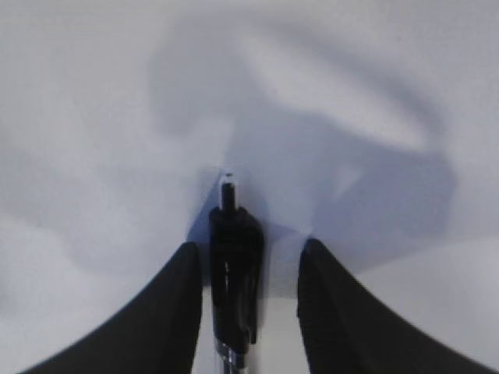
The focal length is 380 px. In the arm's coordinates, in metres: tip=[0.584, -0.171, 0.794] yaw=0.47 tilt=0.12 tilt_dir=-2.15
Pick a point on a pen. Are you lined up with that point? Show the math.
Pen: pixel (236, 234)
Where the gripper would land: (247, 252)
Offset right in the picture ≈ -0.003 m
Offset up in the picture ≈ 0.014 m
Picture right, in the arm's axes = (cos(yaw), sin(yaw)) = (cos(0.47), sin(0.47)) = (0.892, 0.453)
Picture up, in the arm's axes = (-sin(yaw), cos(yaw)) = (-0.453, 0.892)
Move = offset right · picture right + offset up · picture up = -0.003 · (0.892, 0.453) + 0.014 · (-0.453, 0.892) = (-0.009, 0.011) m
Goal = tip + move = (0.584, -0.171) + (-0.009, 0.011) = (0.575, -0.160) m
Length of the move = √((-0.009)² + 0.011²) = 0.014 m
Lined up (within 0.02 m)? 0.014 < 0.02, so yes
